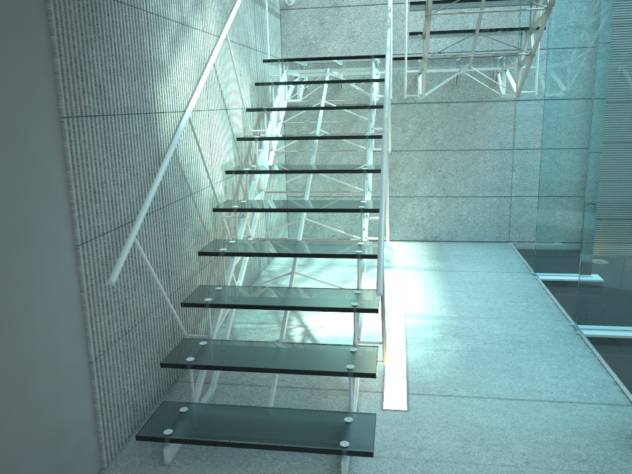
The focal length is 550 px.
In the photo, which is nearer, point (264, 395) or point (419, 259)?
point (264, 395)

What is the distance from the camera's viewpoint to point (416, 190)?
4804 millimetres

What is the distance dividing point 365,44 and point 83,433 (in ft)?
12.3

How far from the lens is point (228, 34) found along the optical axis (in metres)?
3.27

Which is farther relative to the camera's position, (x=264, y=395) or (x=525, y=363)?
(x=525, y=363)

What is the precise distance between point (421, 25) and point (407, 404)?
3297 mm

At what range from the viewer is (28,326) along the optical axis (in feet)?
5.04

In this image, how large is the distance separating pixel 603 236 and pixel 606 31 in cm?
96

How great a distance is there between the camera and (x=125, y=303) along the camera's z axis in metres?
2.06

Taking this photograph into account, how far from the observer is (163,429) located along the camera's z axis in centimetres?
195

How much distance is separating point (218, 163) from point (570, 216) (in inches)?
78.6

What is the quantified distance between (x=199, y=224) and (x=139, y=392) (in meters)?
0.92

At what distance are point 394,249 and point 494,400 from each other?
7.91ft

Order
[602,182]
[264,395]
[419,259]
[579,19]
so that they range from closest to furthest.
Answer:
[264,395] → [602,182] → [579,19] → [419,259]

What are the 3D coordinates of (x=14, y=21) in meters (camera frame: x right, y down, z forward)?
(-0.81, -0.53, 1.47)

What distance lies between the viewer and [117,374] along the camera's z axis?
1994 millimetres

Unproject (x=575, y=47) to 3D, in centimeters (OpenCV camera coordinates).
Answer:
(142, -93, 298)

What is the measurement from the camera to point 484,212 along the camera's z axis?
15.6ft

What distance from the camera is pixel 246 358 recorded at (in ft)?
7.01

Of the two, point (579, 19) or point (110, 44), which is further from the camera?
point (579, 19)

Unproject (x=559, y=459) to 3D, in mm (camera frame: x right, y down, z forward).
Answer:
(848, 841, 1905)

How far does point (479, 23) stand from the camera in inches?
128

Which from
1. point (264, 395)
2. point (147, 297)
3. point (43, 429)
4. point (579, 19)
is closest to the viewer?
point (43, 429)
